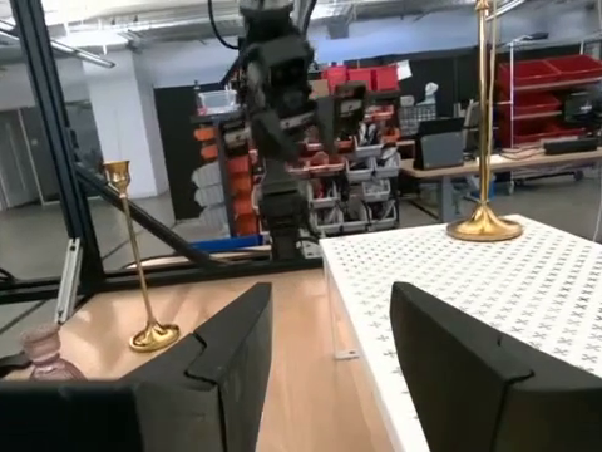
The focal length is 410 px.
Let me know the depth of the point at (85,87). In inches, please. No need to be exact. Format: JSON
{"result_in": 183}
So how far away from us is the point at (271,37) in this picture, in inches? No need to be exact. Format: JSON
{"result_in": 19}
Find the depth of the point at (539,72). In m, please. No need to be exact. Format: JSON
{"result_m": 4.39}
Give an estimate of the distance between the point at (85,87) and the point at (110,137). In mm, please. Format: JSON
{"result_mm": 630}
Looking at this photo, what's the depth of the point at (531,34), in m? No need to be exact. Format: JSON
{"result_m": 4.63}
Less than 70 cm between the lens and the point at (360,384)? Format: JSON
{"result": true}
